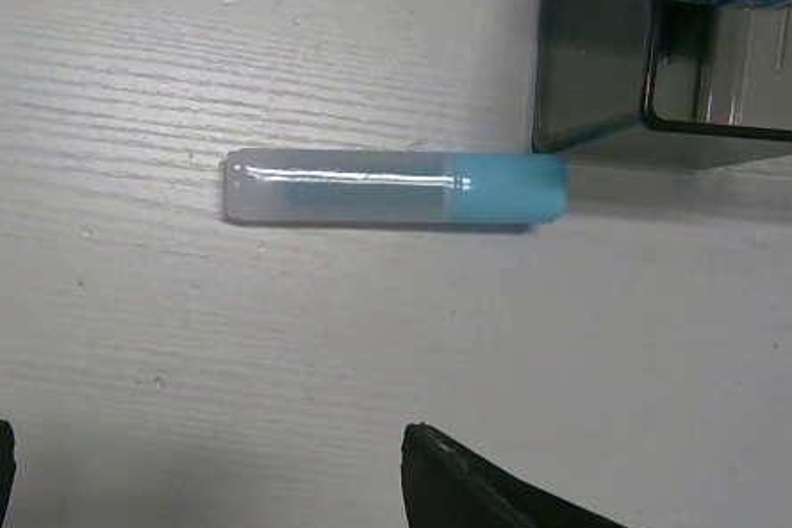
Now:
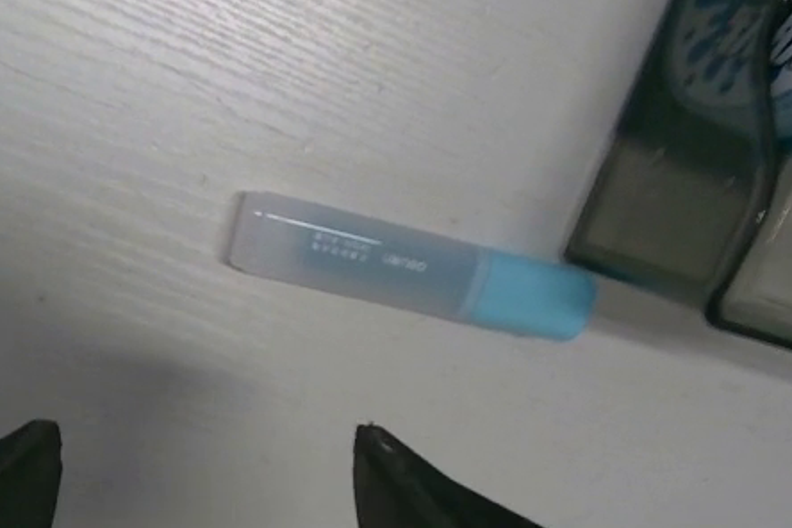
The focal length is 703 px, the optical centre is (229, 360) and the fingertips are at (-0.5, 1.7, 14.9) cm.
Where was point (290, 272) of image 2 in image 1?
[286, 217]
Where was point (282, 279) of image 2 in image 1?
[280, 224]
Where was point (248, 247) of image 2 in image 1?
[241, 199]
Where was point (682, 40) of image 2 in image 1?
out of view
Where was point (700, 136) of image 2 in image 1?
[597, 0]
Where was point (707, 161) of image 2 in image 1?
[611, 25]
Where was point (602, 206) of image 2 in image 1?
[550, 99]
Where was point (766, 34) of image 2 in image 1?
out of view
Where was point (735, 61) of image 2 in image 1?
out of view
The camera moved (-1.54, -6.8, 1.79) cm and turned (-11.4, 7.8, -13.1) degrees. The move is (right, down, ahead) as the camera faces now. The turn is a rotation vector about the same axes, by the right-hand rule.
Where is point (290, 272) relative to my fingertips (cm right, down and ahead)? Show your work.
Match in image 1: (286, 217)
Lens distortion: small
Without the rotation = (286, 217) rotated by (11.4, -7.8, 13.1) degrees = (241, 72)
Shift in y = 72 - 272 = -200 px
Pixels from centre = 72 - 360 = -288 px
Depth = (focal length * move down - pixels from centre * move ahead) / shift = (703 * (-6.8) - (-288) * 1.79) / (-200) = (-4780.4 - (-515.52)) / (-200) = -4264.88 / (-200) = 21.3 cm
Right of the camera = (x - centre x) * depth / focal length = (290 - 229) * 21.3 / 703 = 1.8 cm
Down from the camera = (y - centre y) * depth / focal length = (272 - 360) * 21.3 / 703 = -2.7 cm
Offset = (right, down, depth) - fingertips = (1.8, -2.7, 21.3) - (-0.5, 1.7, 14.9) = (2.3, -4.4, 6.4) cm
Between the fingers? no
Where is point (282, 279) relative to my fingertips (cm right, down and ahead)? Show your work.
Match in image 1: (280, 224)
Lens distortion: small
Without the rotation = (280, 224) rotated by (11.4, -7.8, 13.1) degrees = (233, 78)
Shift in y = 78 - 279 = -201 px
Pixels from centre = 78 - 360 = -282 px
Depth = (focal length * move down - pixels from centre * move ahead) / shift = (703 * (-6.8) - (-282) * 1.79) / (-201) = (-4780.4 - (-504.78)) / (-201) = -4275.62 / (-201) = 21.3 cm
Right of the camera = (x - centre x) * depth / focal length = (282 - 229) * 21.3 / 703 = 1.6 cm
Down from the camera = (y - centre y) * depth / focal length = (279 - 360) * 21.3 / 703 = -2.5 cm
Offset = (right, down, depth) - fingertips = (1.6, -2.5, 21.3) - (-0.5, 1.7, 14.9) = (2.1, -4.2, 6.4) cm
Between the fingers? no
